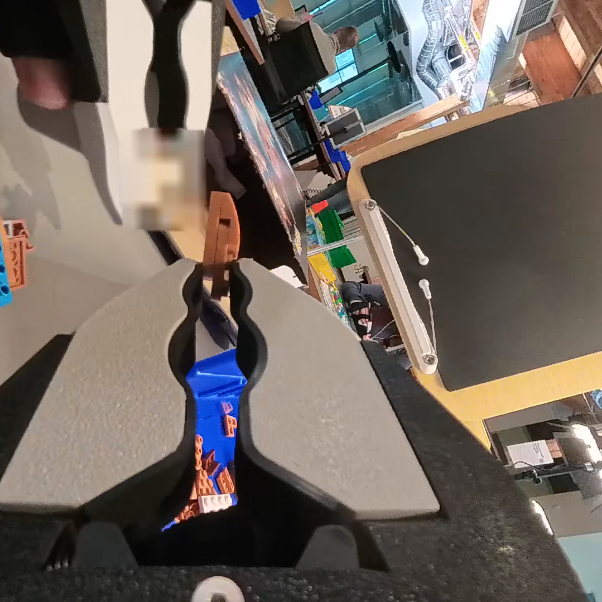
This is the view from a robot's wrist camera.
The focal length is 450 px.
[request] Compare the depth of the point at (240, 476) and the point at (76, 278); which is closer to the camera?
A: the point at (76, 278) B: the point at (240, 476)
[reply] B
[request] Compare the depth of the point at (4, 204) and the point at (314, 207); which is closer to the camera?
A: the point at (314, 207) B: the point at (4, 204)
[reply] B
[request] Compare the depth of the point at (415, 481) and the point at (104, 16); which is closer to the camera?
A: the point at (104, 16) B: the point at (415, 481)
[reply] B
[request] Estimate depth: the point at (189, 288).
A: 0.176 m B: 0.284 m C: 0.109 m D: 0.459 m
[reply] C
